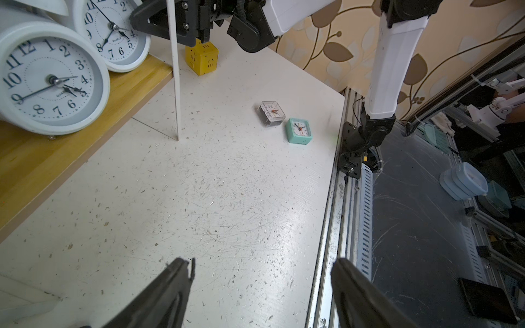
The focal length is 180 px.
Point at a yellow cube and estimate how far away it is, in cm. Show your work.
Pixel: (202, 58)
Endpoints: (188, 65), (217, 48)
Apparent span = sqrt((217 - 188)^2 + (65 - 48)^2) = 34 px
True span ≈ 8.7 cm
Distance from the camera = focal length * true span / apparent span = 180 * 8.7 / 34 = 46.1 cm
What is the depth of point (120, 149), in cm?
33.7
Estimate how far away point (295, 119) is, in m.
0.497
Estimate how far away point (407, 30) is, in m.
0.292
